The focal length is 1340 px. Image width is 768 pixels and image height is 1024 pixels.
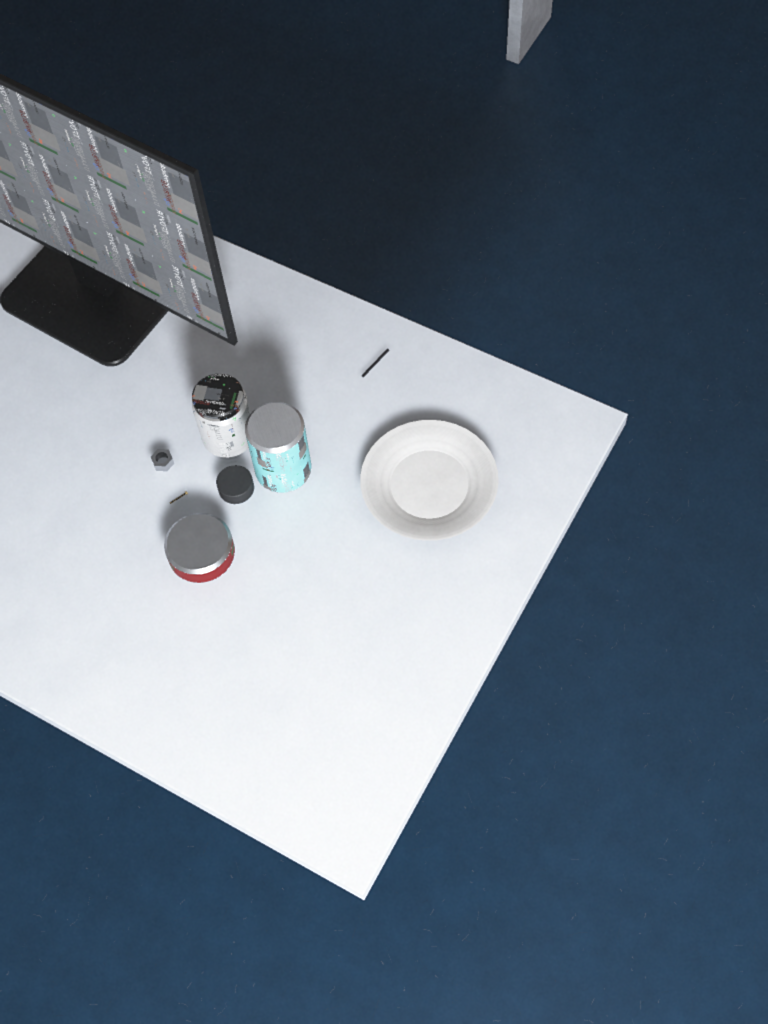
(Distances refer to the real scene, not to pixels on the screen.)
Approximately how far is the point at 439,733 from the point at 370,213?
72.41 inches

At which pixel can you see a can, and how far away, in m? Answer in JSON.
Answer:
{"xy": [278, 447], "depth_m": 1.642}

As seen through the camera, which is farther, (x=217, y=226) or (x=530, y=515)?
(x=217, y=226)

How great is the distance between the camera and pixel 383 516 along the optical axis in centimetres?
169.9

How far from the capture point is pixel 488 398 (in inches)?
70.59

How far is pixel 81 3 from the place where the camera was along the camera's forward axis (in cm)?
350.9

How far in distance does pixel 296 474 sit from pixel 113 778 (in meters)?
1.074

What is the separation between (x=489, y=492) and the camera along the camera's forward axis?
1.709 meters

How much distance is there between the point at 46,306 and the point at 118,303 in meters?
0.101

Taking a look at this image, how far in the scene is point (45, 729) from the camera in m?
2.586

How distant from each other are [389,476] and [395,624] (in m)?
0.205

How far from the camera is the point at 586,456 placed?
68.74 inches

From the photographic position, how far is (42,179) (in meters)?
1.681

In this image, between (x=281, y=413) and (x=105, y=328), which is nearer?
(x=281, y=413)

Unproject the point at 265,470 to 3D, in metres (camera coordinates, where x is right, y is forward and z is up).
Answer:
(-0.149, 1.688, 0.052)

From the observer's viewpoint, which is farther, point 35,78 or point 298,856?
point 35,78

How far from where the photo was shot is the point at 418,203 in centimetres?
315.5

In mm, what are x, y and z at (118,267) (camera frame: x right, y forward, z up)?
(-348, 1760, 320)
